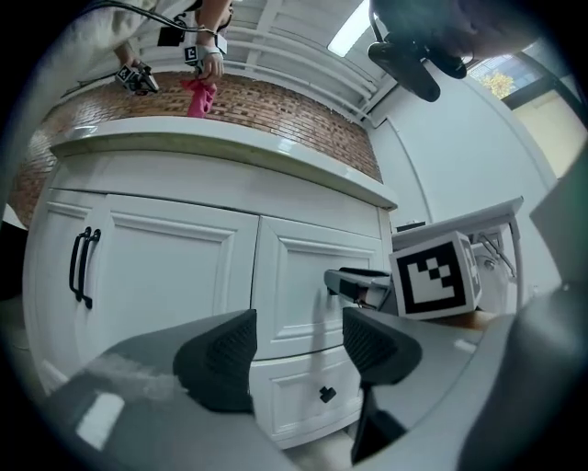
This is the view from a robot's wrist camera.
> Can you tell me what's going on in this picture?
A fisheye view past a gripper's dark fingers shows a white cabinet with black handles, with a person's hand near a pink cloth above it and a brick wall behind.
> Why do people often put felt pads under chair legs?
They keep the chairs from scratching the floor and make them quieter to move.
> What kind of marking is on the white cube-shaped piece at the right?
A black and white square marker pattern
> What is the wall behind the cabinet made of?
Reddish-brown brick
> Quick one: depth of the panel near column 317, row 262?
8.8 inches.
